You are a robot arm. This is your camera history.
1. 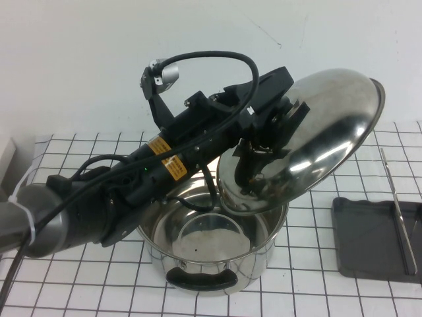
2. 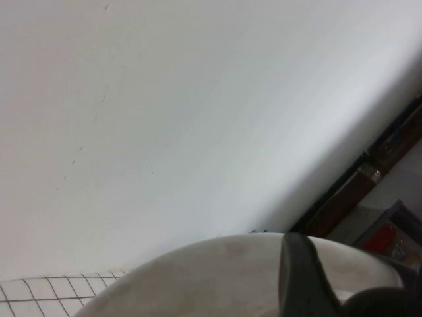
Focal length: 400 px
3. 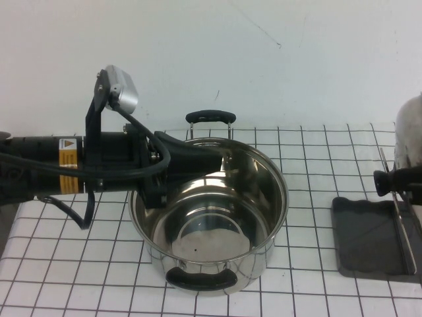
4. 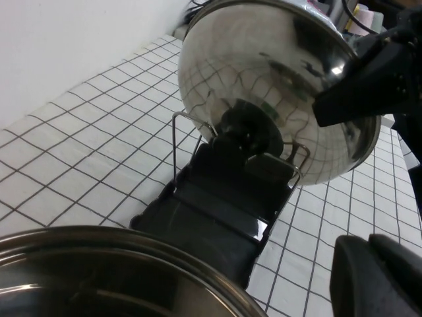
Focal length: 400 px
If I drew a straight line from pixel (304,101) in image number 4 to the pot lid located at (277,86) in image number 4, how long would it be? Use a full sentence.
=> The distance separating pixel (304,101) in image number 4 and the pot lid located at (277,86) in image number 4 is roughly 0.9 inches.
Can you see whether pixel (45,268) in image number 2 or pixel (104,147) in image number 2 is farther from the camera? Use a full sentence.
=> Between pixel (45,268) in image number 2 and pixel (104,147) in image number 2, the object deeper in the scene is pixel (45,268) in image number 2.
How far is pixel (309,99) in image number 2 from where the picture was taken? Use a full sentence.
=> The camera's distance to pixel (309,99) in image number 2 comes out to 26.1 inches.
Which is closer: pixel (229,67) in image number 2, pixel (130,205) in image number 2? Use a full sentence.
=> Of the two, pixel (229,67) in image number 2 and pixel (130,205) in image number 2, the one nearest the camera is pixel (229,67) in image number 2.
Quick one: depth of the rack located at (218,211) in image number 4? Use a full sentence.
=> The scene depth at the rack located at (218,211) in image number 4 is 18.9 inches.
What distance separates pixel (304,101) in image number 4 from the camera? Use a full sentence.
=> Relative to the camera, pixel (304,101) in image number 4 sits at a depth of 11.6 inches.
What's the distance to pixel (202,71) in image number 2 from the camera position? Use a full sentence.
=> Along the camera's viewing axis, pixel (202,71) in image number 2 is 17.4 inches out.
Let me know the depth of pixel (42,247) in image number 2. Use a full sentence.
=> The camera is separated from pixel (42,247) in image number 2 by 19.7 inches.
